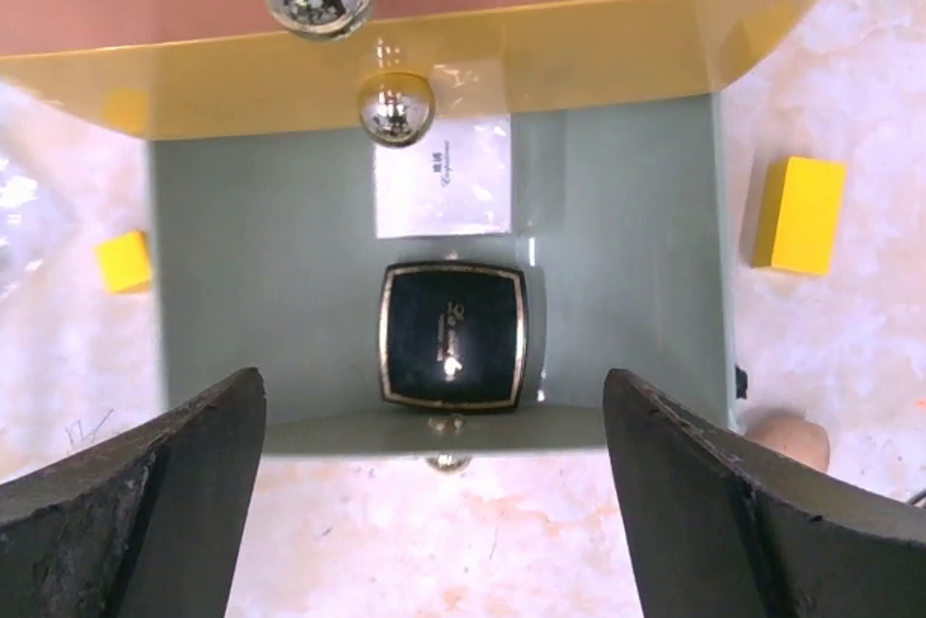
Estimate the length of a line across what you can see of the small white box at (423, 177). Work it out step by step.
Actual size ~ 5.4 cm
Edges: (375, 179), (511, 174)
Apparent size = sqrt((511 - 375)**2 + (179 - 174)**2) = 136 px
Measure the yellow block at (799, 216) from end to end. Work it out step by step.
Actual size ~ 5.0 cm
Edges: (790, 270), (809, 159)
Apparent size = sqrt((809 - 790)**2 + (270 - 159)**2) = 113 px
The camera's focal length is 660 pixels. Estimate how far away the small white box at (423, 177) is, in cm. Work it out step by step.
Distance = focal length * actual size / apparent size = 660 * 5.4 / 136 = 26.2 cm
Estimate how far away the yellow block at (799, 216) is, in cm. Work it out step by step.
Distance = focal length * actual size / apparent size = 660 * 5.0 / 113 = 29.2 cm
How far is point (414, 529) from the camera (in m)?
0.329
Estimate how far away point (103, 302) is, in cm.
34.7
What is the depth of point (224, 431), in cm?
11.9
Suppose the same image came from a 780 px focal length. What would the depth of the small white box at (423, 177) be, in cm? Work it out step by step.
Distance = focal length * actual size / apparent size = 780 * 5.4 / 136 = 31.0 cm
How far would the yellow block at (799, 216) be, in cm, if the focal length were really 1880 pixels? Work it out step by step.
Distance = focal length * actual size / apparent size = 1880 * 5.0 / 113 = 83.2 cm
